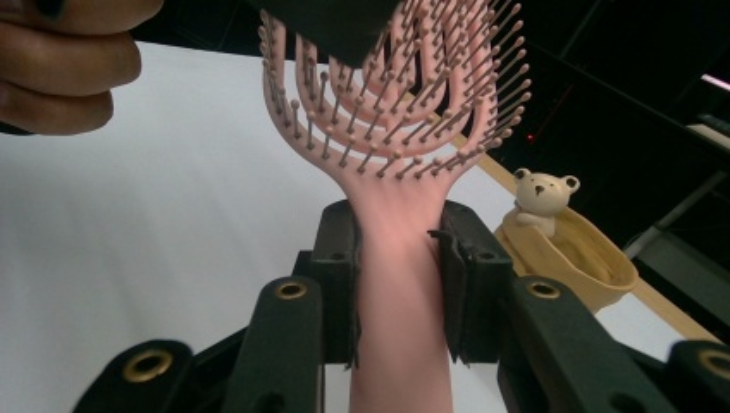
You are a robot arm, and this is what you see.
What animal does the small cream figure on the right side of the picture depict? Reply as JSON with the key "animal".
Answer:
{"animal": "bear"}
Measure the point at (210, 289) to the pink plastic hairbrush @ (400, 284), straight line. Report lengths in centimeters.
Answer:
14.4cm
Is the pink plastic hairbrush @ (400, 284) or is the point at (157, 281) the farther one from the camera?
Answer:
the point at (157, 281)
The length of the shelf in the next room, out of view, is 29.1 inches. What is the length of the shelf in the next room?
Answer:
The shelf in the next room is 29.1 inches long.
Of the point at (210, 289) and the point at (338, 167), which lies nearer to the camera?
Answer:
the point at (338, 167)
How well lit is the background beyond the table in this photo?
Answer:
Very dark
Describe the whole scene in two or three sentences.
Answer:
A black gripper holds a pink hairbrush by its handle above a white tabletop. Part of a hand is visible at the upper left, and a small figurine sits at a yellow container on the right.
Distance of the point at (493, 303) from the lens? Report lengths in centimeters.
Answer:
7.3cm
